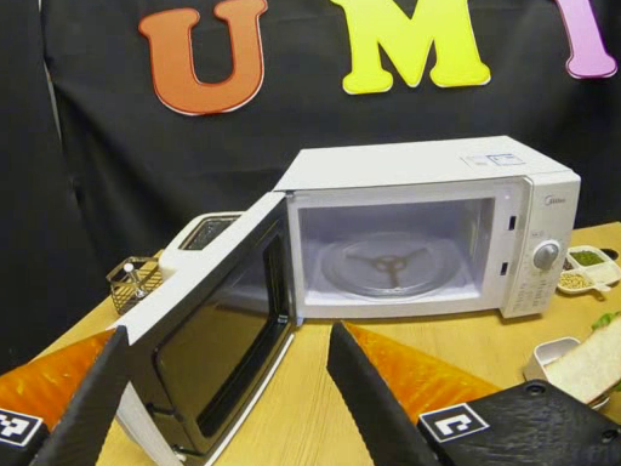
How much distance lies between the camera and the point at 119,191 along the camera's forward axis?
0.85 meters

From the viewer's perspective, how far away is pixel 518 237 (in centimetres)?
47.6

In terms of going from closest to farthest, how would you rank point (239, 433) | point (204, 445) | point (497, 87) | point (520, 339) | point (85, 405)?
point (85, 405)
point (204, 445)
point (239, 433)
point (520, 339)
point (497, 87)

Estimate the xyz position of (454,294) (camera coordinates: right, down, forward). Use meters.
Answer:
(0.216, 0.109, 0.549)

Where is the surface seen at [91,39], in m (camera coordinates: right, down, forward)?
(-0.502, -0.504, 0.688)

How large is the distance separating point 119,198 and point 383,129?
65.4 cm

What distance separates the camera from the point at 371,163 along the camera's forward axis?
0.56 meters

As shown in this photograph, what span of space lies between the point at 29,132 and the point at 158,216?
0.39m

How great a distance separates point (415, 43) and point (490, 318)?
2.117 feet

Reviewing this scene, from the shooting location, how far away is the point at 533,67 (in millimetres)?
720

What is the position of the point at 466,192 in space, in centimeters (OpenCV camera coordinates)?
(19.9, -5.0, 46.2)

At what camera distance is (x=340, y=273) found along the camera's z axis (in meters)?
0.63

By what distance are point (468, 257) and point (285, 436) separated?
16.03 inches

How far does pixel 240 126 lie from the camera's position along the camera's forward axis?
806 mm

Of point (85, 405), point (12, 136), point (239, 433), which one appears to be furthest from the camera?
point (12, 136)

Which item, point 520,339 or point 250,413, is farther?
point 520,339

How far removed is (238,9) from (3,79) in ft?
1.88

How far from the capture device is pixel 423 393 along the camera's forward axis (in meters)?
0.10

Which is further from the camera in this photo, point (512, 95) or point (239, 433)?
point (512, 95)

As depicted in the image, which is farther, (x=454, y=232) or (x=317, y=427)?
(x=454, y=232)

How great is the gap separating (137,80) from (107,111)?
109 mm

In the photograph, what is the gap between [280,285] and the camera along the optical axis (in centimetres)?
51.6

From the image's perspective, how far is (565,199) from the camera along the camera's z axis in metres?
0.42
